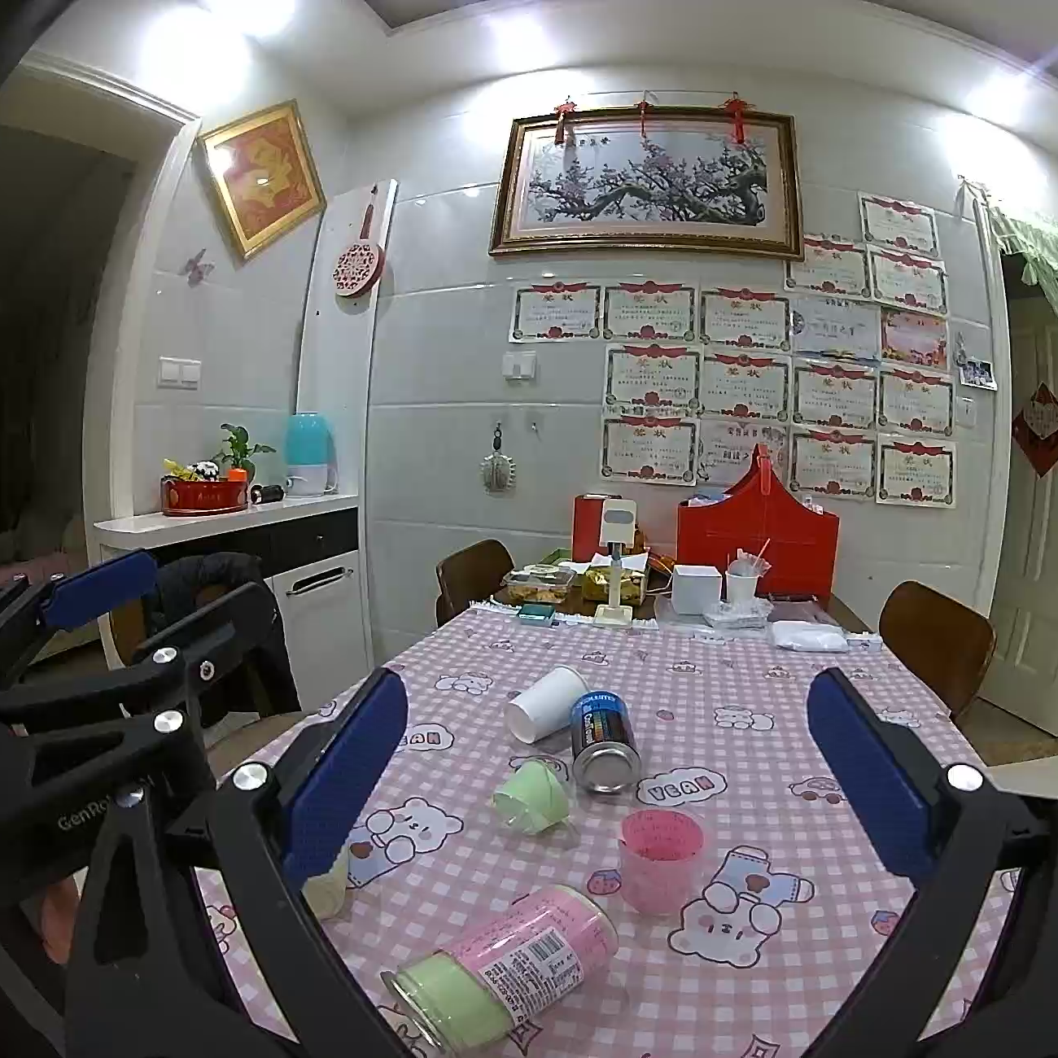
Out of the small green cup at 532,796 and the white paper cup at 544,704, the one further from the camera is the white paper cup.
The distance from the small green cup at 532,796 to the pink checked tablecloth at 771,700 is 40.6 cm.
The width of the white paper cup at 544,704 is 6.3 cm.
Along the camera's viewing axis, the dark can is 44.2 cm out.
